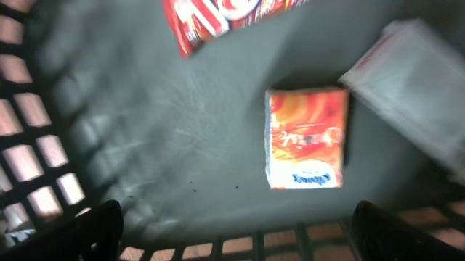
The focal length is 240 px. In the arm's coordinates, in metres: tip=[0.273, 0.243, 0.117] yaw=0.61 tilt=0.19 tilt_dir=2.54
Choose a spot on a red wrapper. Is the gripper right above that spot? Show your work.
Red wrapper: pixel (200, 19)
Where the gripper would land: (242, 136)
Gap right in the image ~ -0.029 m
Gap up in the image ~ 0.087 m
Image right, in the arm's axes = (cos(yaw), sin(yaw)) = (cos(0.61), sin(0.61)) = (0.820, 0.573)
Image up, in the arm's axes = (-sin(yaw), cos(yaw)) = (-0.573, 0.820)
Move = gap right * image right + gap up * image up = -0.029 * (0.820, 0.573) + 0.087 * (-0.573, 0.820) = (-0.074, 0.055) m
Goal = tip + move = (0.273, 0.243) + (-0.074, 0.055) = (0.199, 0.298) m
Distance to move = sqrt((-0.074)**2 + 0.055**2) = 0.092 m
Lined up (within 0.02 m)? 0.092 >= 0.02, so no
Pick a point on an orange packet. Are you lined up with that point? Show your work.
Orange packet: pixel (307, 112)
Where the gripper would land: (242, 136)
Gap right in the image ~ 0.047 m
Gap up in the image ~ 0.026 m
Image right, in the arm's axes = (cos(yaw), sin(yaw)) = (cos(0.61), sin(0.61)) = (0.820, 0.573)
Image up, in the arm's axes = (-sin(yaw), cos(yaw)) = (-0.573, 0.820)
Move = gap right * image right + gap up * image up = 0.047 * (0.820, 0.573) + 0.026 * (-0.573, 0.820) = (0.024, 0.048) m
Goal = tip + move = (0.273, 0.243) + (0.024, 0.048) = (0.297, 0.291) m
Distance to move = sqrt(0.024**2 + 0.048**2) = 0.054 m
Lined up (within 0.02 m)? 0.054 >= 0.02, so no
